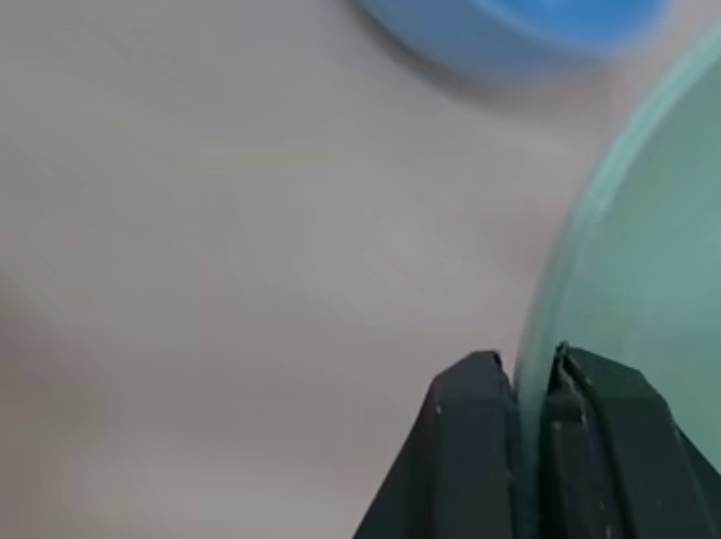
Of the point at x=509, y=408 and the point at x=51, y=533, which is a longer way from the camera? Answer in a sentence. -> Of the pair the point at x=509, y=408 and the point at x=51, y=533, the one farther out is the point at x=51, y=533.
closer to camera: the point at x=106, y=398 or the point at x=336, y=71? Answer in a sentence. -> Of the point at x=106, y=398 and the point at x=336, y=71, the camera is closer to the point at x=106, y=398.
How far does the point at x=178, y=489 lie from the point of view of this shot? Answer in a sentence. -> The camera sees the point at x=178, y=489 at a depth of 20.6 cm.
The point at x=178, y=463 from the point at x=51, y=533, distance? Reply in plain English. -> Straight-line distance, the point at x=178, y=463 to the point at x=51, y=533: 3.3 cm.
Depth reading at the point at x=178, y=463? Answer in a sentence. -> The distance from the camera to the point at x=178, y=463 comes out to 20.8 cm.
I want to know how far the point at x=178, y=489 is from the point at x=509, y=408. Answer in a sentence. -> The actual distance between the point at x=178, y=489 and the point at x=509, y=408 is close to 15.0 cm.
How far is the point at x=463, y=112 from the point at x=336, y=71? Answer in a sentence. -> distance from the point at x=463, y=112 to the point at x=336, y=71 is roughly 5.1 cm
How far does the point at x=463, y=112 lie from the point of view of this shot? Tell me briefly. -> The depth at the point at x=463, y=112 is 29.1 cm.
